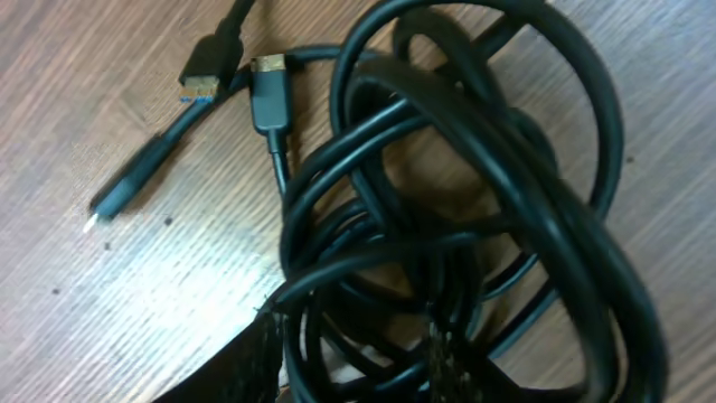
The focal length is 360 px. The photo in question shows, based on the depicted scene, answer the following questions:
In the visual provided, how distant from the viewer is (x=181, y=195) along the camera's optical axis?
145 millimetres

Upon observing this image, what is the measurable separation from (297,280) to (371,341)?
50mm

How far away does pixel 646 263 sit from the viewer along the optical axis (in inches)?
5.10

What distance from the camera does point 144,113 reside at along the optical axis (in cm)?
14.6

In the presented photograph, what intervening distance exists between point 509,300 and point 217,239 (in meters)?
0.115

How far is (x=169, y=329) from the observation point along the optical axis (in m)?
0.146

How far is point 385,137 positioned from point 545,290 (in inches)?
3.32

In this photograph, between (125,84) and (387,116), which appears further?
(125,84)

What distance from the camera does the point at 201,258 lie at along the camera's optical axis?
14.5 centimetres

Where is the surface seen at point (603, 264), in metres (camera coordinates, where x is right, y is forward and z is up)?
(0.041, 0.060, -0.010)

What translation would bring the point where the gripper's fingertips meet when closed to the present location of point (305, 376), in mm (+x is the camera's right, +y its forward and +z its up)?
(-16, 18, -21)

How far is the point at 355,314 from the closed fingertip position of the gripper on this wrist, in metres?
0.041

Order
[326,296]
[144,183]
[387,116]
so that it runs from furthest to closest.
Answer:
[144,183] > [326,296] > [387,116]

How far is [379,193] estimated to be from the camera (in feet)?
0.366

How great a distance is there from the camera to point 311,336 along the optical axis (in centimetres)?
11.9

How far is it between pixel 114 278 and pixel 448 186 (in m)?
0.140

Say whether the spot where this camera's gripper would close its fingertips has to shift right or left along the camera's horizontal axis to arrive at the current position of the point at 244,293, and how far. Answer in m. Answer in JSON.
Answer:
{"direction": "left", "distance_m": 0.044}

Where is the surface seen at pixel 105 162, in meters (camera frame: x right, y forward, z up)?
(-0.104, 0.148, 0.016)

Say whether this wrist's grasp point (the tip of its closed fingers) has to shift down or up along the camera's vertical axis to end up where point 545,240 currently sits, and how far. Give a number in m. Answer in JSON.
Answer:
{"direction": "up", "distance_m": 0.027}

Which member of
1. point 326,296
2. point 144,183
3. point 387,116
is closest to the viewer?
point 387,116

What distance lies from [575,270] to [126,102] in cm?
16.5

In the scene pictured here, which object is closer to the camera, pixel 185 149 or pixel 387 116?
pixel 387 116

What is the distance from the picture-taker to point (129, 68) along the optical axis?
0.146m

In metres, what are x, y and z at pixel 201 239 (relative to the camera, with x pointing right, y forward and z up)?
(-0.063, 0.144, -0.015)

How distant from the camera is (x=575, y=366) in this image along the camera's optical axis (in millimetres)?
132

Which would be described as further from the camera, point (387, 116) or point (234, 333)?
point (234, 333)

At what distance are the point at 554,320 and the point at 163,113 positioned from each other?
0.171m
